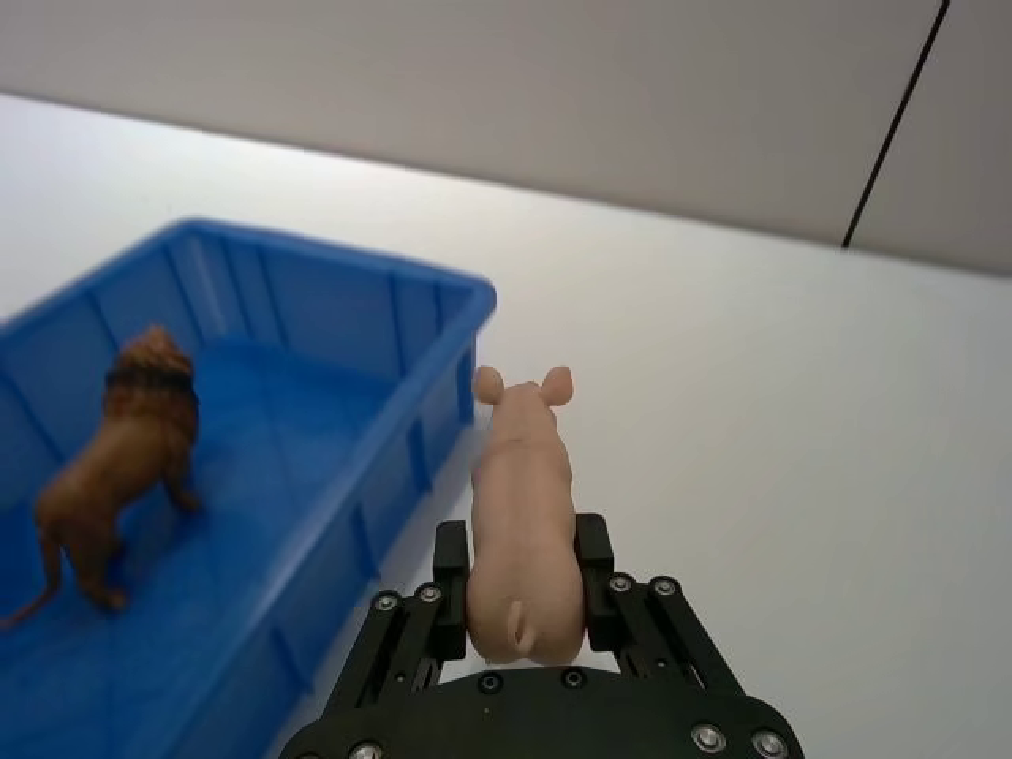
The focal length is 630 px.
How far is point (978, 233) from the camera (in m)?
0.433
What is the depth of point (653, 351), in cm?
36.4
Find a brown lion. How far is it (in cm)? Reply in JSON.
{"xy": [138, 449], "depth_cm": 23.7}
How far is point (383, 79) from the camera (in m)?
0.518
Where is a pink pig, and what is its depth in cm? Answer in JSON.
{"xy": [525, 585], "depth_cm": 14.7}
